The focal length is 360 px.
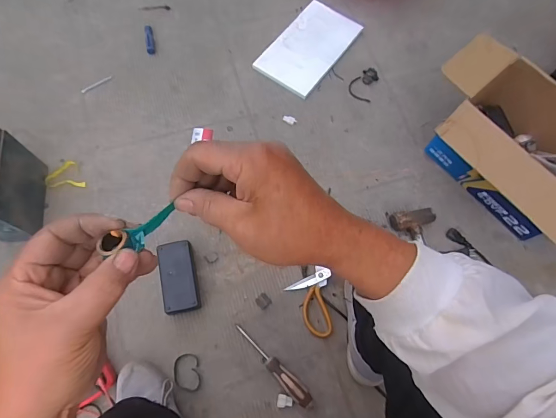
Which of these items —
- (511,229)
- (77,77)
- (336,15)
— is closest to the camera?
(511,229)

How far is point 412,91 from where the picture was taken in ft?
3.279

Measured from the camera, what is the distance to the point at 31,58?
967 mm

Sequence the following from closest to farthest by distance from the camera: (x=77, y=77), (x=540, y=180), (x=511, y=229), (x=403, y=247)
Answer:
(x=403, y=247) → (x=540, y=180) → (x=511, y=229) → (x=77, y=77)

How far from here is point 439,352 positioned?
22.3 cm

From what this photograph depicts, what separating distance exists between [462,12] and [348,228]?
1.223m

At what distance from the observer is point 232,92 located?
0.960 meters

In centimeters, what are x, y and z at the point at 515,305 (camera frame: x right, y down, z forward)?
(15.5, 6.3, 23.3)

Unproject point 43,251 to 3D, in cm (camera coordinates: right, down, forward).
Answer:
(-14.3, 2.6, 21.9)

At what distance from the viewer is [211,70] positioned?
0.977 m

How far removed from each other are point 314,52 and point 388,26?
270mm

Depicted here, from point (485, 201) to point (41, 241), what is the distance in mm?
916

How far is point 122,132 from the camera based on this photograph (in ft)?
2.891

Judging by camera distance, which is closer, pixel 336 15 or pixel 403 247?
pixel 403 247

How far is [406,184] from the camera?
0.864 metres

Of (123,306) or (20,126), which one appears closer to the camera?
(123,306)

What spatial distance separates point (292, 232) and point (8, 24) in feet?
3.999

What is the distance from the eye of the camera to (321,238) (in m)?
0.225

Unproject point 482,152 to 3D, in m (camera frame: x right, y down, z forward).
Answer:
(0.409, -0.113, 0.717)

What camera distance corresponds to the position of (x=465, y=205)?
0.873 meters

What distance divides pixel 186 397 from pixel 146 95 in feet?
2.364

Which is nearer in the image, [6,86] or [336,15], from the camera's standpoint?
[6,86]

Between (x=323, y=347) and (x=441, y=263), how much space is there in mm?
552
